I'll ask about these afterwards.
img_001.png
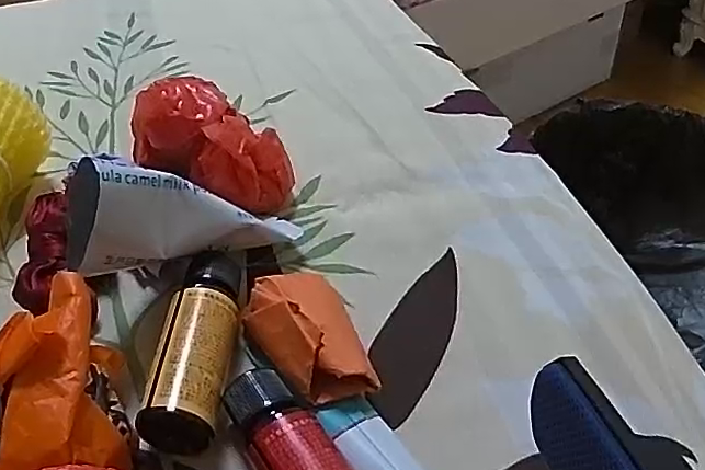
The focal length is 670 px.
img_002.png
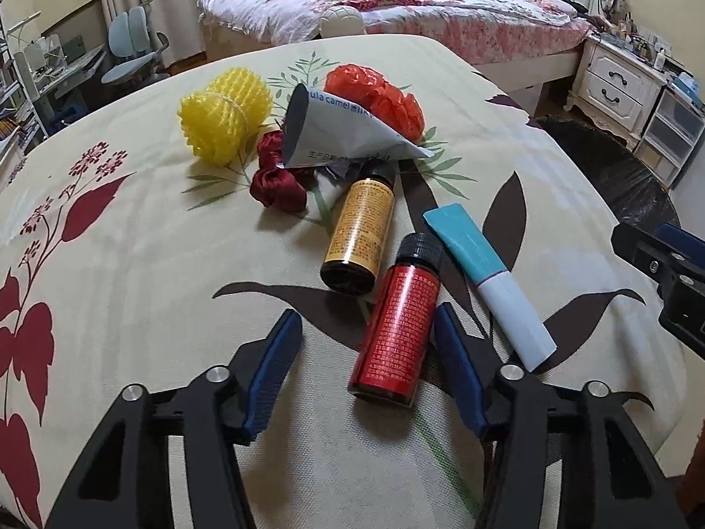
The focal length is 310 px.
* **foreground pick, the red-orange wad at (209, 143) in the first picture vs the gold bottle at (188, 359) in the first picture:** the gold bottle
